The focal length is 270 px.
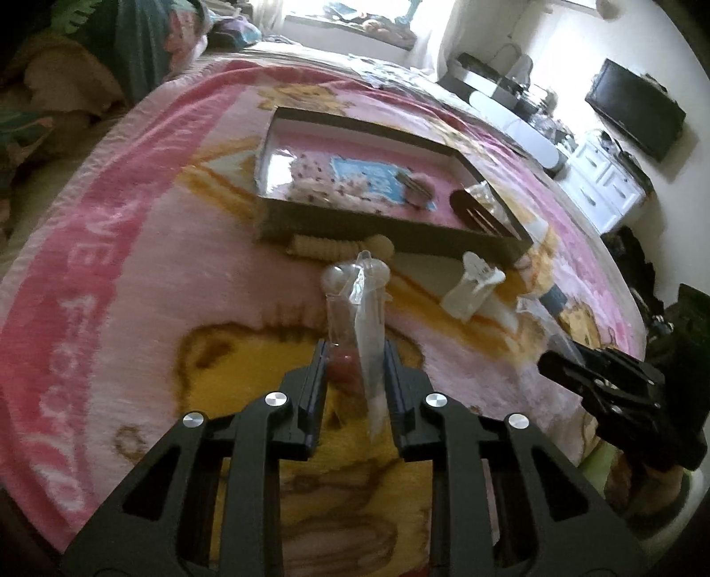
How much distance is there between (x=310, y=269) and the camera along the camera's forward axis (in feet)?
0.65

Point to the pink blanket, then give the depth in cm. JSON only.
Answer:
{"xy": [133, 275], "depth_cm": 14.6}

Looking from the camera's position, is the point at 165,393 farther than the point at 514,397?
No

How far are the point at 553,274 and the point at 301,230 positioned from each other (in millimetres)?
369

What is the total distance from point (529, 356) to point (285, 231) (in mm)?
236

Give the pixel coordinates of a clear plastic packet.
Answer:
(362, 311)

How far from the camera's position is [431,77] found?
6.861 ft

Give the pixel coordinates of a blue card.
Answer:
[371, 175]

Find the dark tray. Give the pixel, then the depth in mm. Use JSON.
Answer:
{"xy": [382, 231], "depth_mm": 211}

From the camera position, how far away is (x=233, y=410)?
0.12 metres

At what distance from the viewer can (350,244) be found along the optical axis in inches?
8.16

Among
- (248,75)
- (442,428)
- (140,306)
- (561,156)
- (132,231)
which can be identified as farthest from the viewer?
(561,156)

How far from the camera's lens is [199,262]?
0.17 meters

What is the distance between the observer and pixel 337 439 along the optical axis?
0.13 m

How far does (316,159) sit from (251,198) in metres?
0.11

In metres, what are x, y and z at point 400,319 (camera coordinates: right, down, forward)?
(0.032, 0.026, 0.192)

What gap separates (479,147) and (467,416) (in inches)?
28.65

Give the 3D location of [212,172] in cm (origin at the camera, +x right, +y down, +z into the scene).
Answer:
(-14.7, -11.5, 24.0)

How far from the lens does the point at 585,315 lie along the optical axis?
1.005ft

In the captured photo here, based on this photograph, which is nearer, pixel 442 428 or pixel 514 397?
pixel 442 428

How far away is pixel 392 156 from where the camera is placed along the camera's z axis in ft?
1.20
